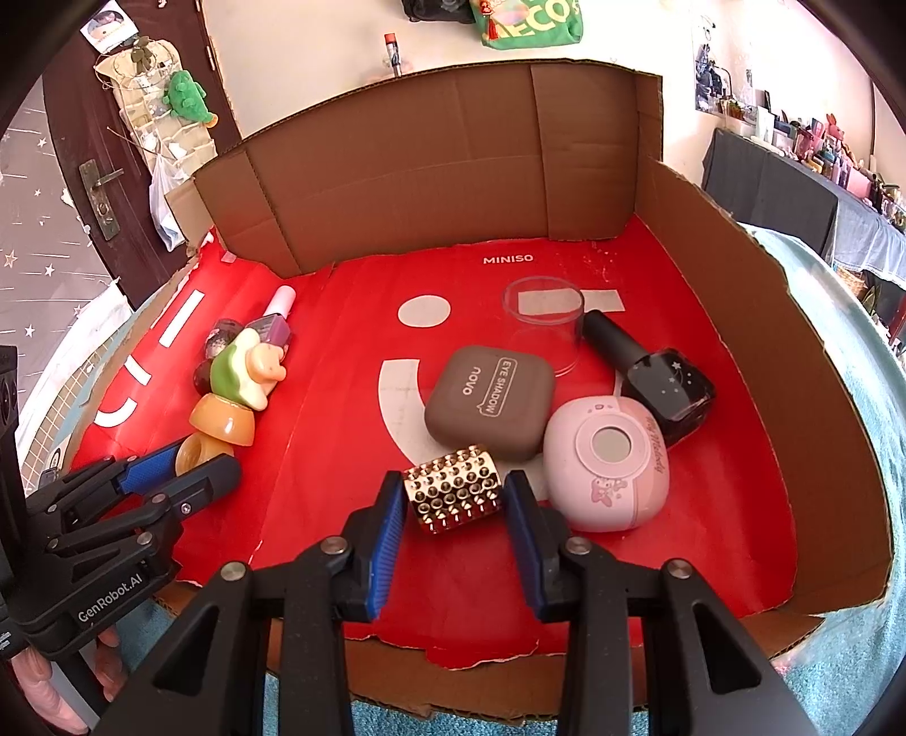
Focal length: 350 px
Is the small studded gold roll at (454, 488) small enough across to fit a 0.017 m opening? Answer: No
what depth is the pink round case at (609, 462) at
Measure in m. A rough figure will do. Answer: 0.10
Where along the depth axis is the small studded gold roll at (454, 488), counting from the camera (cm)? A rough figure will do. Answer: 11
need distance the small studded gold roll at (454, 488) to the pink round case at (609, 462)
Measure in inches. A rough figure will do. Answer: 2
